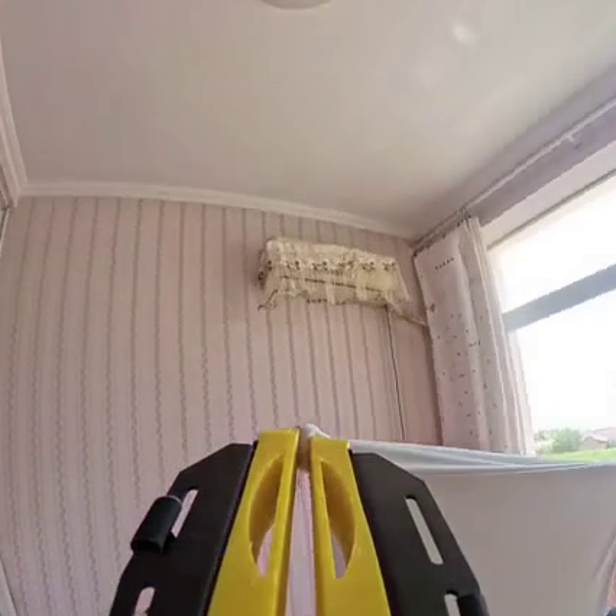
The z-distance from the camera to the spot at pixel column 145, row 469 is 2.42 metres.
The estimated distance from the spot at pixel column 119, row 515 to the spot at pixel column 548, row 117 is 4.12 metres.
Checking the spot at pixel column 548, row 117 against the spot at pixel column 41, row 580, the one with less depth is the spot at pixel column 41, row 580.
Of the spot at pixel column 119, row 515 and the spot at pixel column 331, row 207, the one in front from the camera's view is the spot at pixel column 119, row 515.
